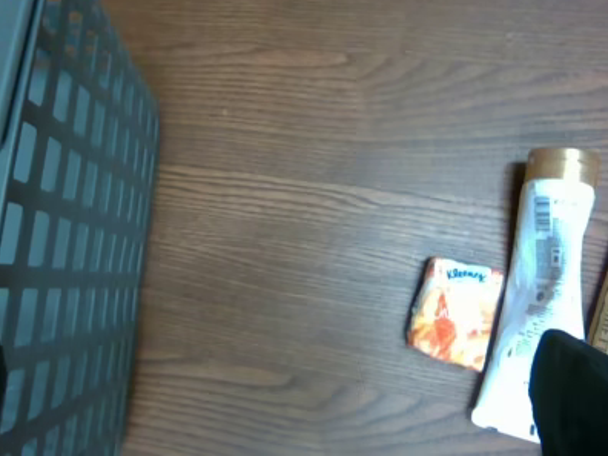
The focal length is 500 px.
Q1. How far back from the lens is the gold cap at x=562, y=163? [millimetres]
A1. 361 mm.

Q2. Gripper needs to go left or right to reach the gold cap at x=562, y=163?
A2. Right.

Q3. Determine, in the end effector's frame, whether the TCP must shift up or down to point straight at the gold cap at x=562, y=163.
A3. Down.

